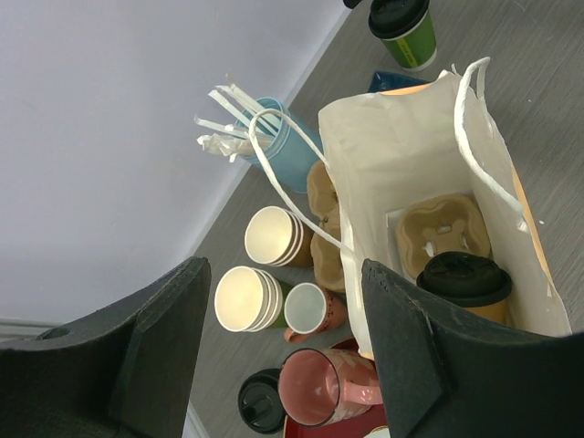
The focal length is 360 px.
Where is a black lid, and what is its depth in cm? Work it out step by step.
Location: (392, 17)
Edge pixels: (369, 19), (421, 19)
Size in the image = 421 − 369 = 52 px
True size ≈ 7.6 cm
Distance = focal length × true size ÷ size in the image = 360 × 7.6 ÷ 52 = 52.6 cm
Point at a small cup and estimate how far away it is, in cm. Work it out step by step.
Location: (313, 310)
Edge pixels: (286, 318), (337, 298)
Size in the image = √((337 − 286)² + (318 − 298)²) = 55 px
True size ≈ 7.8 cm
Distance = focal length × true size ÷ size in the image = 360 × 7.8 ÷ 55 = 51.1 cm
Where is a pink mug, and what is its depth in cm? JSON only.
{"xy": [327, 387], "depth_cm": 51.7}
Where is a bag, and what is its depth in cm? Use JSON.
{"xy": [418, 145], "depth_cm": 35.6}
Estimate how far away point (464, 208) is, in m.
0.439
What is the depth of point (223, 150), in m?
0.496
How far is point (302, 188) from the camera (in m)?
0.646
